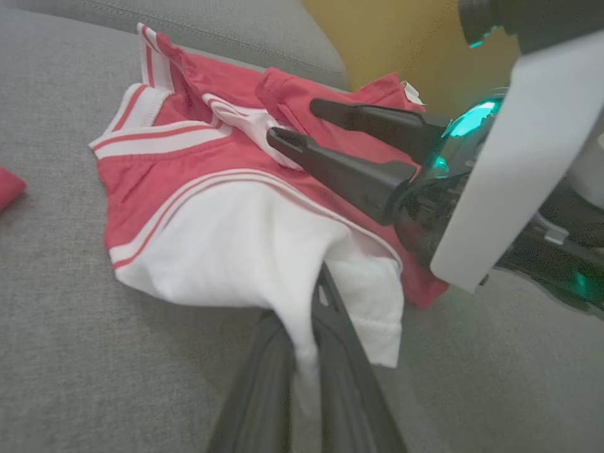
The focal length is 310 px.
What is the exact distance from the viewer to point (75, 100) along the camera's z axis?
0.188 metres

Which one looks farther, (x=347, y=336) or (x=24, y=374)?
(x=24, y=374)

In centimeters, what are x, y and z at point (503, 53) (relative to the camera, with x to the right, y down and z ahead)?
(39.6, -34.0, 60.0)

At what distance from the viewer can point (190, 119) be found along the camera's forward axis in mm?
207

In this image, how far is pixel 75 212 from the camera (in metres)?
0.143

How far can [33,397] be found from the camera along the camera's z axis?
99 mm

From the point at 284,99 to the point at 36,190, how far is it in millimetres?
146

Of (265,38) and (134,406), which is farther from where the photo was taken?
(265,38)

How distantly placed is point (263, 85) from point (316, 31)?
576 mm

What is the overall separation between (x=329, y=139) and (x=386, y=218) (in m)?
0.085

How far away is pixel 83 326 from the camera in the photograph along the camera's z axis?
11.7 centimetres

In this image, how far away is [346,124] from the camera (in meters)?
0.190

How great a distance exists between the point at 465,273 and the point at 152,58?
0.787ft

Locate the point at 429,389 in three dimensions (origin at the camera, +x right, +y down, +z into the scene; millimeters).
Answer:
(73, 93, 170)

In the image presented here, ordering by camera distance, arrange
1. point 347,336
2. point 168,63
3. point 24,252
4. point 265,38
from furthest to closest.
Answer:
point 265,38
point 168,63
point 24,252
point 347,336

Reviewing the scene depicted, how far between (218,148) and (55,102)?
0.099m

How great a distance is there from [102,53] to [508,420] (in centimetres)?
39.2

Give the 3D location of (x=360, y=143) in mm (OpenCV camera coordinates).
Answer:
(37, -52, 196)

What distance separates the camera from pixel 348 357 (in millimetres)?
65

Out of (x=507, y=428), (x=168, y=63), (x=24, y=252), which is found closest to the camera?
(x=24, y=252)

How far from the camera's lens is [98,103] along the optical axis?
0.641ft

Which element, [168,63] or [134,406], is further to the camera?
[168,63]

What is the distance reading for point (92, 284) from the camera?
127 mm
